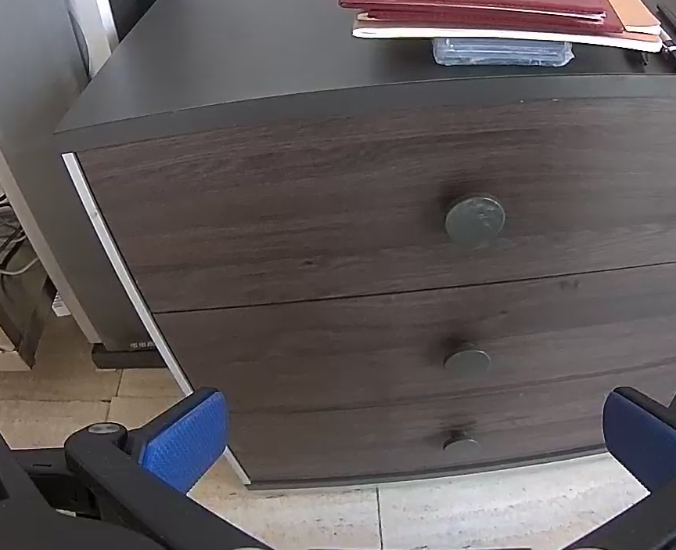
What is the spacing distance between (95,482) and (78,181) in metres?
0.387

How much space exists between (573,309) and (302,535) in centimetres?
49.8

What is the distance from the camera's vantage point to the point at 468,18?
30.5 cm

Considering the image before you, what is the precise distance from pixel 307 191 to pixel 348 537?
54.1 centimetres

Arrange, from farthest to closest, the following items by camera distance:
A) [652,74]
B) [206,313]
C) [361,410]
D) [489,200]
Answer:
[361,410] > [206,313] > [489,200] > [652,74]

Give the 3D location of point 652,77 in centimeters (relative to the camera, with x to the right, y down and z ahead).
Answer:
(20.8, -13.4, 33.4)

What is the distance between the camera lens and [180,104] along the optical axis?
369 millimetres

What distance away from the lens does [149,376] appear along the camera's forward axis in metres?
0.983

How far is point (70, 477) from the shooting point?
8.9 centimetres

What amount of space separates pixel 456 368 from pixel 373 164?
242 millimetres

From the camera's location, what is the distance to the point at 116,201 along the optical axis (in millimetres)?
430

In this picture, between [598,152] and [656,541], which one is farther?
[598,152]

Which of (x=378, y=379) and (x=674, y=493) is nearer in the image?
(x=674, y=493)

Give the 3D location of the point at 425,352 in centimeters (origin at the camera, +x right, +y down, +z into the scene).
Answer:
(8.4, 7.6, 56.1)

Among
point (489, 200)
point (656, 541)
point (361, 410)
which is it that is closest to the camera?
point (656, 541)

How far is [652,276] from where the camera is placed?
484 millimetres

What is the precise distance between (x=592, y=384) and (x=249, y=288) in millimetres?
401

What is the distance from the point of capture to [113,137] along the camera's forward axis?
1.236 feet

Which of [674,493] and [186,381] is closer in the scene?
[674,493]

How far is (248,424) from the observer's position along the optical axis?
0.667 m

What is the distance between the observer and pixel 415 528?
2.455 feet

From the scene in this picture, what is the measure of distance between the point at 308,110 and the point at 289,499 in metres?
0.619

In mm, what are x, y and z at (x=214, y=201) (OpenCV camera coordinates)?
(-93, -54, 429)
